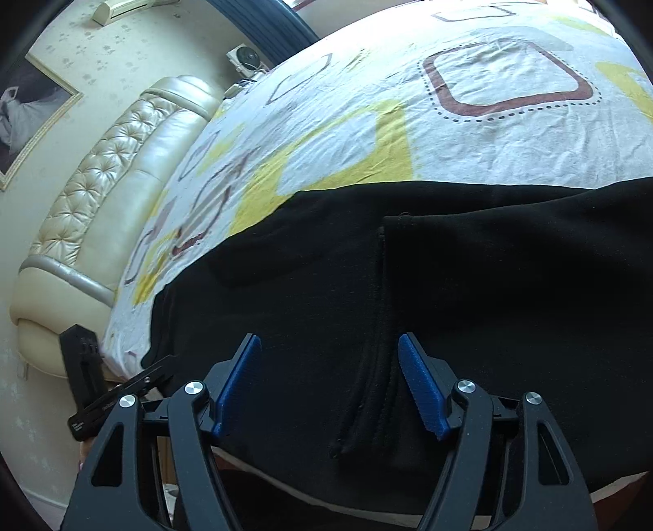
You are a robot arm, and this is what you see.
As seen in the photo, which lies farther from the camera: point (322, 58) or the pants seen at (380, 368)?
point (322, 58)

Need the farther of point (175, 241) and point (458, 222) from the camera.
point (175, 241)

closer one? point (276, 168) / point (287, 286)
point (287, 286)

